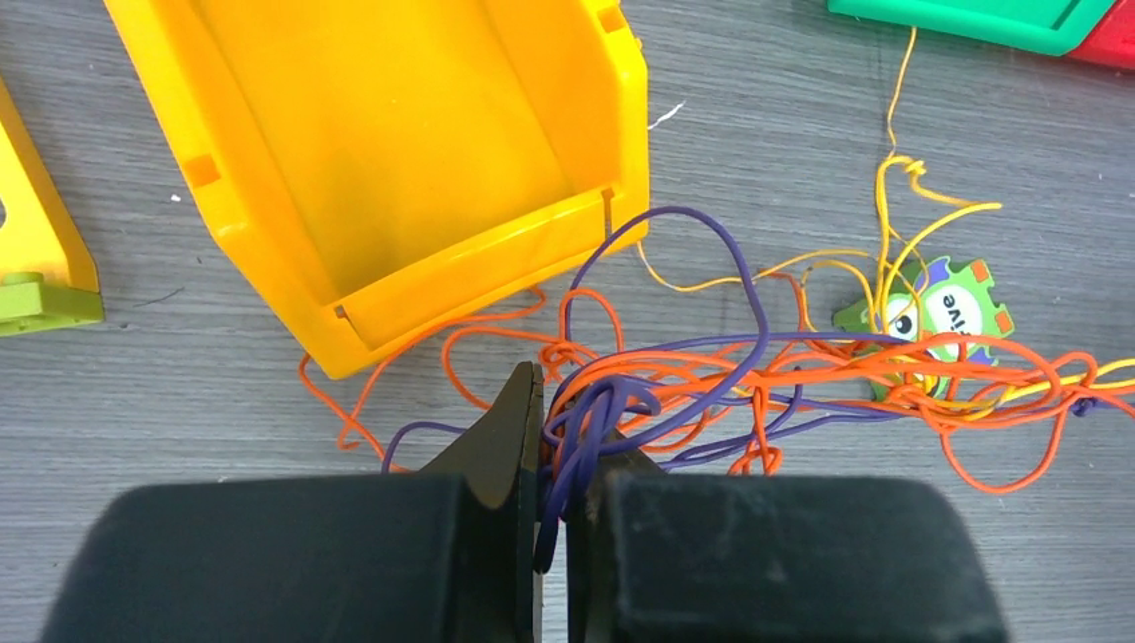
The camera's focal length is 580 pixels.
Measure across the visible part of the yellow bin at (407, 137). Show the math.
True size ≈ 12.9 cm
Edge pixels: (190, 188), (648, 188)
Size in pixels = 648 − 190 = 458 px
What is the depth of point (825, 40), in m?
0.266
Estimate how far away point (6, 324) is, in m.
0.188
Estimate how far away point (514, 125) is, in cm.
23.0
